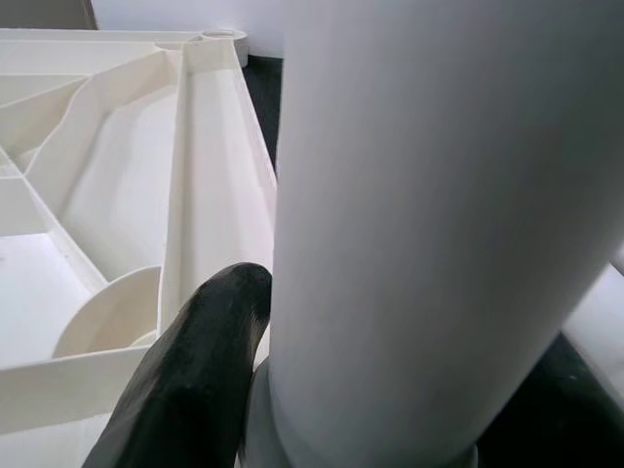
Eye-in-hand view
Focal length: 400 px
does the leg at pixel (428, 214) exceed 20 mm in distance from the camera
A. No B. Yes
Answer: B
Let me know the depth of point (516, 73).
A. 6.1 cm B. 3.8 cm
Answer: B
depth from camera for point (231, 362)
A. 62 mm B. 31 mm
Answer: A
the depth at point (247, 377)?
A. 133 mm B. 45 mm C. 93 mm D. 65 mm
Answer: D
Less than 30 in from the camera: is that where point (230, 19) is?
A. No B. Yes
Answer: B
